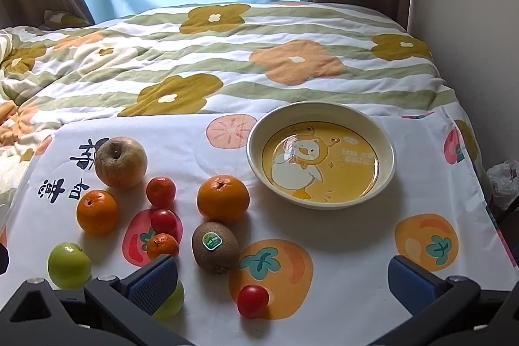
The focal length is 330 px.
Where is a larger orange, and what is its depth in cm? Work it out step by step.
Location: (223, 198)
Edge pixels: (197, 193), (249, 204)
Apparent span = √((249 − 197)² + (204 − 193)²) = 53 px
Actual span ≈ 6.1 cm
Depth = focal length × actual span / apparent span = 330 × 6.1 / 53 = 38.0 cm
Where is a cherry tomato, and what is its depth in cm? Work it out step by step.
Location: (252, 300)
Edge pixels: (237, 297), (267, 306)
Apparent span = √((267 − 237)² + (306 − 297)²) = 31 px
Actual span ≈ 3.1 cm
Depth = focal length × actual span / apparent span = 330 × 3.1 / 31 = 33.0 cm
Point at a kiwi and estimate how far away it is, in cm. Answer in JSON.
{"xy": [215, 247], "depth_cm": 33.0}
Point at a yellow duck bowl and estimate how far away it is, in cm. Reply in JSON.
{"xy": [386, 156], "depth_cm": 43.3}
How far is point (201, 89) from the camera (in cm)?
86.8
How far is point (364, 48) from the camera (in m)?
1.048
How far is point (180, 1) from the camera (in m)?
1.483
